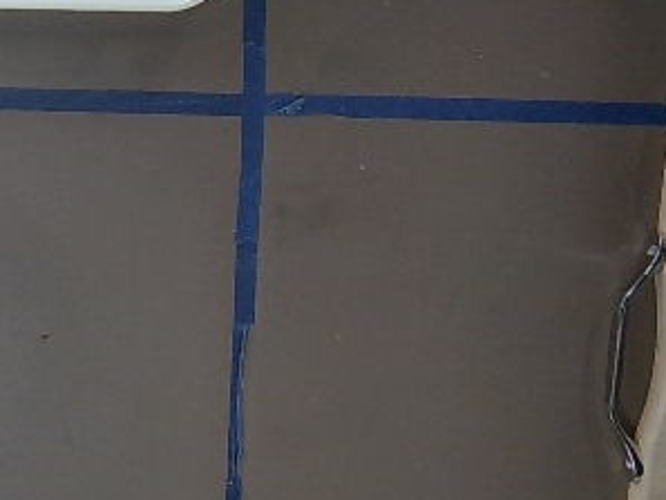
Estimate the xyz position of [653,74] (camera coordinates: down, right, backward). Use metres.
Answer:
(-0.079, 0.143, -0.485)

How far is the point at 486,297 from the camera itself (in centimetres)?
49.2

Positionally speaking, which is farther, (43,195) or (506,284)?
(506,284)

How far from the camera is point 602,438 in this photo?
51.0cm

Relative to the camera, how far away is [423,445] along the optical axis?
1.642 feet

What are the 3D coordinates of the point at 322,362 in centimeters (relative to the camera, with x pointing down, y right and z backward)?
(5.3, -0.5, -48.8)

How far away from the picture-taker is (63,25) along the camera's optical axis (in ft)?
1.481

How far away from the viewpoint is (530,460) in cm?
50.8

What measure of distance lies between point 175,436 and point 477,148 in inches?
7.66

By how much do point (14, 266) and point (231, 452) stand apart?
5.32 inches

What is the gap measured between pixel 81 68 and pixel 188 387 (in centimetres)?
15.5

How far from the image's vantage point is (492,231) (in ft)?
1.600

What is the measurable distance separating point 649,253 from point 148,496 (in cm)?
26.1

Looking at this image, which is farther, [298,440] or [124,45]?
[298,440]

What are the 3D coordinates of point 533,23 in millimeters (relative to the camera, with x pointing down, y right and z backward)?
(-101, 88, -475)

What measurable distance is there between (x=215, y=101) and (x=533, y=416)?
0.696 ft

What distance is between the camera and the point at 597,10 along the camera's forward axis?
47.7 cm

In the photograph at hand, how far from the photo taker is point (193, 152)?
467mm

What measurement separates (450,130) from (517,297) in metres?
0.085

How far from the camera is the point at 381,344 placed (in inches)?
19.30
